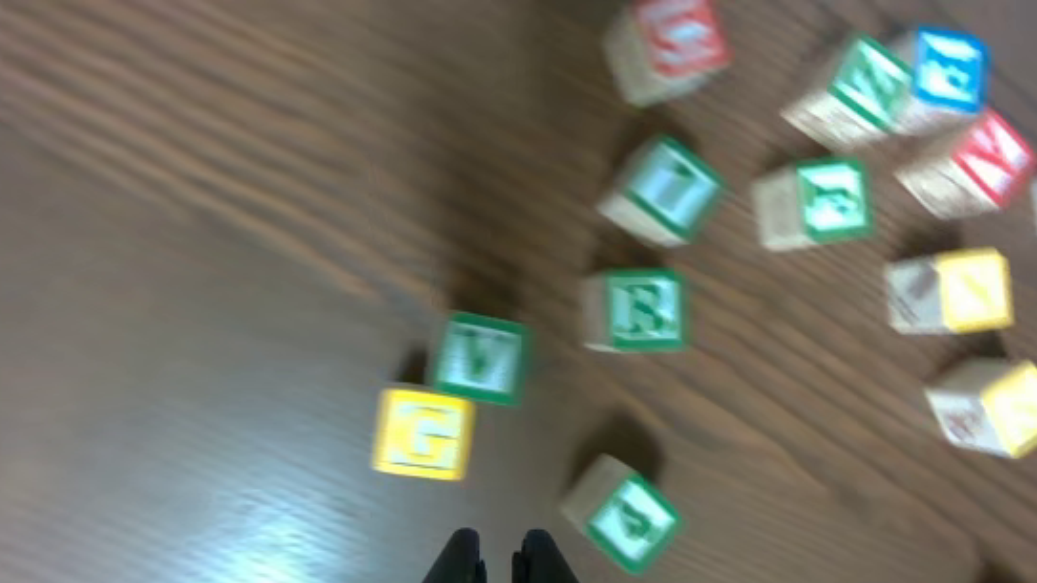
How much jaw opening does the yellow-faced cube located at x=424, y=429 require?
3.3 cm
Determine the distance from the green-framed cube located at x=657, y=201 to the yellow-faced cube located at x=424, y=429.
12.2 cm
